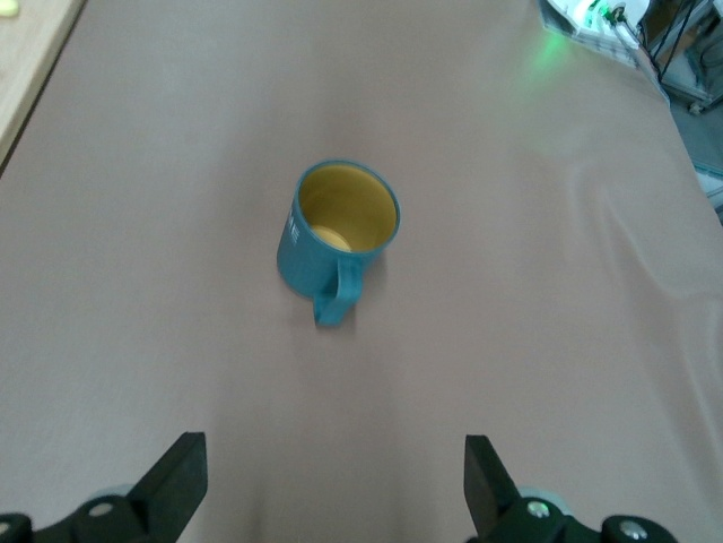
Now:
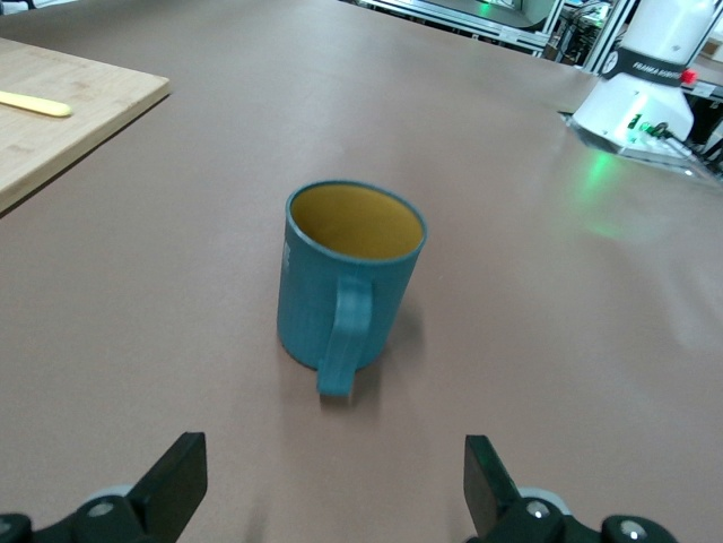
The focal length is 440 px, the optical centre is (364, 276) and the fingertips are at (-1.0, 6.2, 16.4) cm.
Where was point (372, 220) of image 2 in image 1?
[357, 193]
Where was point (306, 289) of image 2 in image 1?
[310, 260]
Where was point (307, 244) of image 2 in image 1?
[315, 239]
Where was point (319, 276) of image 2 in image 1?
[322, 256]
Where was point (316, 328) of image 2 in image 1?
[315, 280]
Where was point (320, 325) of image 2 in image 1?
[318, 279]
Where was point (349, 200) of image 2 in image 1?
[341, 177]
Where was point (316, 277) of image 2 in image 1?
[320, 256]
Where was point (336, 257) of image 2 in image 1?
[338, 251]
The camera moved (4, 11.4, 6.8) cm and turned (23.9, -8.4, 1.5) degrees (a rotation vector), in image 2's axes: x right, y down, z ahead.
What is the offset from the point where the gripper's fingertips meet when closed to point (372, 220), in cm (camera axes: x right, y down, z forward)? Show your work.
Same point in image 1: (357, 193)
Lens distortion: small
Corrected for the turn = (357, 193) rotated by (-23.9, 8.4, -1.5) degrees = (423, 379)
Parallax in y = 379 - 220 = 159 px
Pixels from centre = 379 - 276 = 103 px
Depth = (focal length * move down - pixels from centre * move ahead) / parallax = (440 * 11.4 - 103 * 6.8) / 159 = (5016 - 700.4) / 159 = 4315.6 / 159 = 27.1 cm
Right of the camera = (x - centre x) * depth / focal length = (372 - 364) * 27.1 / 440 = 0.5 cm
Down from the camera = (y - centre y) * depth / focal length = (220 - 276) * 27.1 / 440 = -3.4 cm
From the fingertips = (right, down, depth) - fingertips = (0.5, -3.4, 27.1) - (-1.0, 6.2, 16.4) = (1.5, -9.6, 10.7) cm
Between the fingers? no
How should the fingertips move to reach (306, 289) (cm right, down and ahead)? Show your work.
Same point in image 1: (310, 260)
Lens distortion: small
Corrected for the turn = (310, 260) rotated by (-23.9, 8.4, -1.5) degrees = (376, 453)
Parallax in y = 453 - 289 = 164 px
Pixels from centre = 453 - 276 = 177 px
Depth = (focal length * move down - pixels from centre * move ahead) / parallax = (440 * 11.4 - 177 * 6.8) / 164 = (5016 - 1203.6) / 164 = 3812.4 / 164 = 23.2 cm
Right of the camera = (x - centre x) * depth / focal length = (306 - 364) * 23.2 / 440 = -3.1 cm
Down from the camera = (y - centre y) * depth / focal length = (289 - 276) * 23.2 / 440 = 0.7 cm
From the fingertips = (right, down, depth) - fingertips = (-3.1, 0.7, 23.2) - (-1.0, 6.2, 16.4) = (-2.1, -5.5, 6.8) cm
Between the fingers? no
